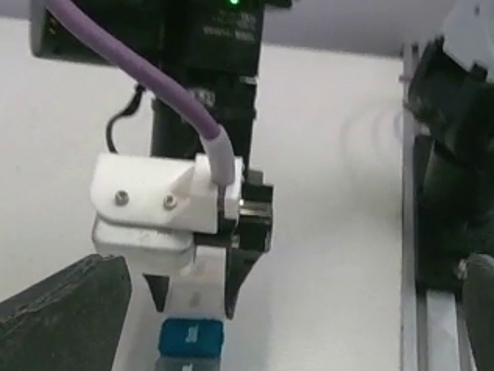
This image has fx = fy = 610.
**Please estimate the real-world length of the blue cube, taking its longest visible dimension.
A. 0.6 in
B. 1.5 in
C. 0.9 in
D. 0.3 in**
B. 1.5 in

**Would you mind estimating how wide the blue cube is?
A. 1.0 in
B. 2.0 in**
A. 1.0 in

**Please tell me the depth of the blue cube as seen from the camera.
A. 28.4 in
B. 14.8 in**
B. 14.8 in

